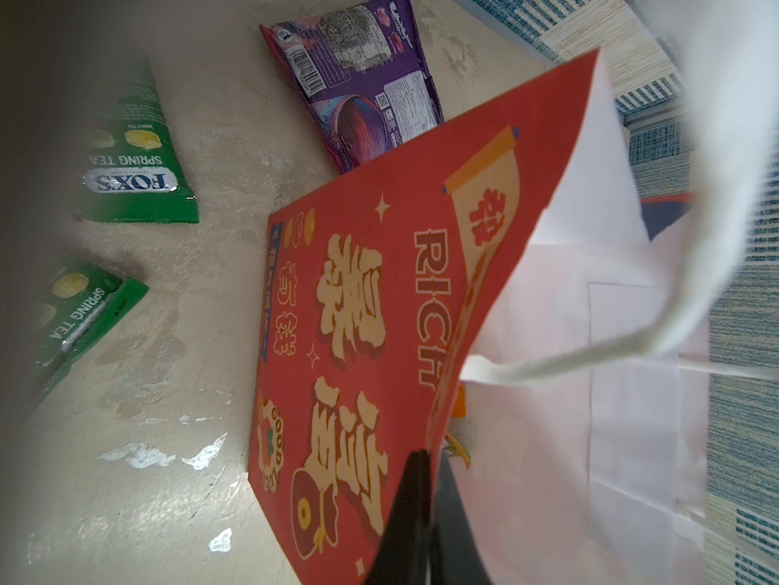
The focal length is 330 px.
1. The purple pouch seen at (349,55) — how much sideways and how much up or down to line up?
Aligning the claw with the purple pouch in the gripper frame takes 66 millimeters left and 127 millimeters up.
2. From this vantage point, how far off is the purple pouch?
The range from the camera to the purple pouch is 294 millimeters.
